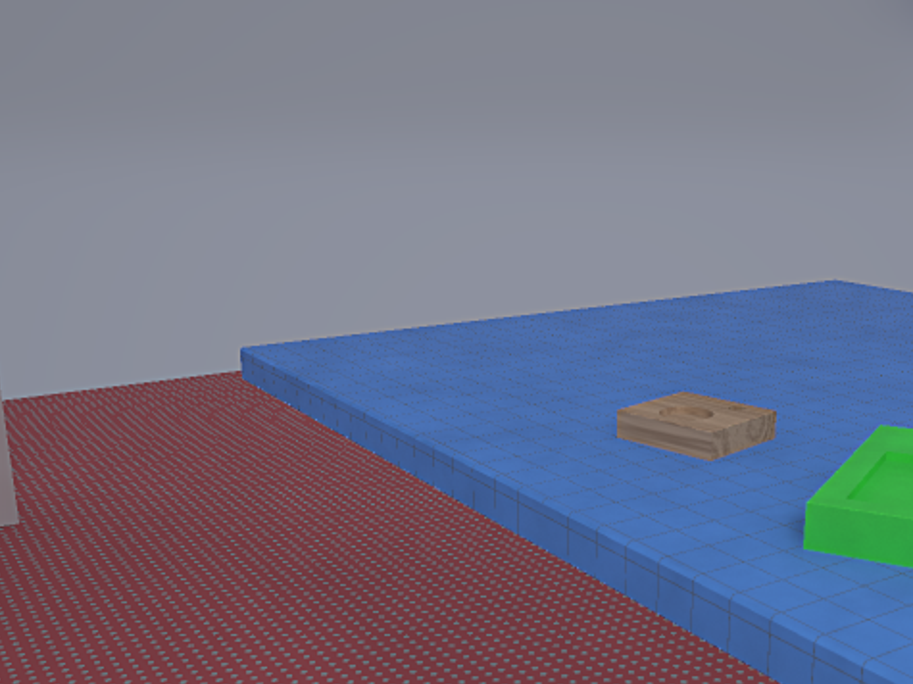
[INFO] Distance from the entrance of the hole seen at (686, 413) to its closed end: 0.5 centimeters
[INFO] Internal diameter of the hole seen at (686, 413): 3.5 centimeters
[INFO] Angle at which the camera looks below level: 11°
